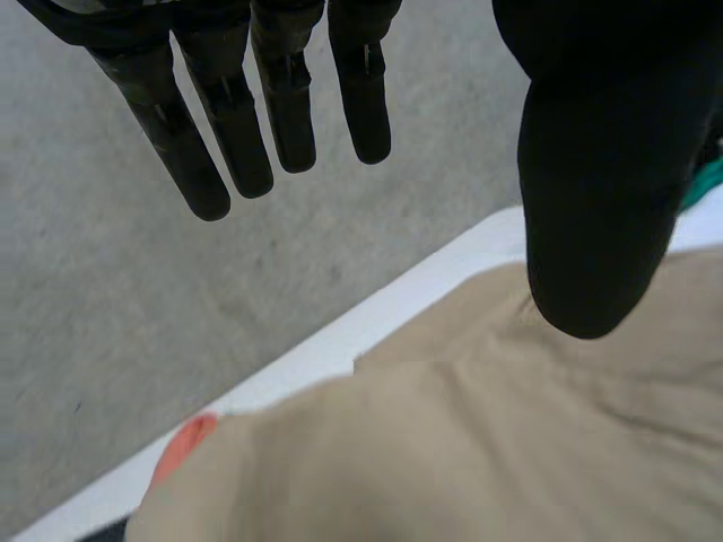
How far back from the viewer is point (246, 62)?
2.299 ft

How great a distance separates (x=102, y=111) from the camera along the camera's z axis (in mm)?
596

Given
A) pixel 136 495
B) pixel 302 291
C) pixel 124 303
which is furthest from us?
pixel 302 291

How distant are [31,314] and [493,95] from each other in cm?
96.2

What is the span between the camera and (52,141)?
22.31 inches

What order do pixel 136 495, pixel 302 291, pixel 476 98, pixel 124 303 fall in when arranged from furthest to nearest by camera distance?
pixel 476 98 → pixel 302 291 → pixel 124 303 → pixel 136 495

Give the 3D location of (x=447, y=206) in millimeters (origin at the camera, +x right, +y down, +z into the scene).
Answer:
(178, -144, 930)

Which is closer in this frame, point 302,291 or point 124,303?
point 124,303

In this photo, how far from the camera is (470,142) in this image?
965 millimetres

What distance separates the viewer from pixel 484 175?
98.8cm

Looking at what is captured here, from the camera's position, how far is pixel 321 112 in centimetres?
77.4

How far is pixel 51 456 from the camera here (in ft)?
1.851

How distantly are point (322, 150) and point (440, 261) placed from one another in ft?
0.966

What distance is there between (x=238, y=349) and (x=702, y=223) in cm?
64.4

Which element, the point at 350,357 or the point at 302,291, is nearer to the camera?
the point at 350,357

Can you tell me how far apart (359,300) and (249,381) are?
0.242 meters

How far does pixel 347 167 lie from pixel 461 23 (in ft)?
1.491

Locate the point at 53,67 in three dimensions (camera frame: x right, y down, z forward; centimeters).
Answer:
(-39.9, -26.9, 56.8)

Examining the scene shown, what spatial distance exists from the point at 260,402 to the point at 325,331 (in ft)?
0.627

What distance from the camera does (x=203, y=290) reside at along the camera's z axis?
667 mm

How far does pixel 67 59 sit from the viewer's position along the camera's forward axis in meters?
0.575

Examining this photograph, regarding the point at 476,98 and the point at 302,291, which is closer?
the point at 302,291

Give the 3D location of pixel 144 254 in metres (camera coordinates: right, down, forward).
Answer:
(-0.308, -0.029, 0.623)
